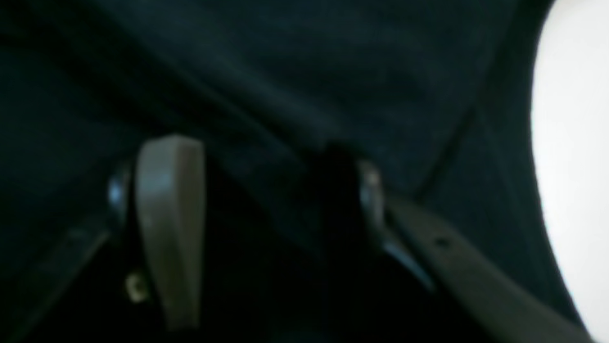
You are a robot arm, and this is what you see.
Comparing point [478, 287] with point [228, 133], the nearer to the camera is point [478, 287].
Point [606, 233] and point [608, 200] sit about 1.1 cm from each other.
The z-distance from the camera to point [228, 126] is 11.0 cm.
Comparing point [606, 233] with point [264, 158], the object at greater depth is point [606, 233].
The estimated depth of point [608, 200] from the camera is 15.5 cm.
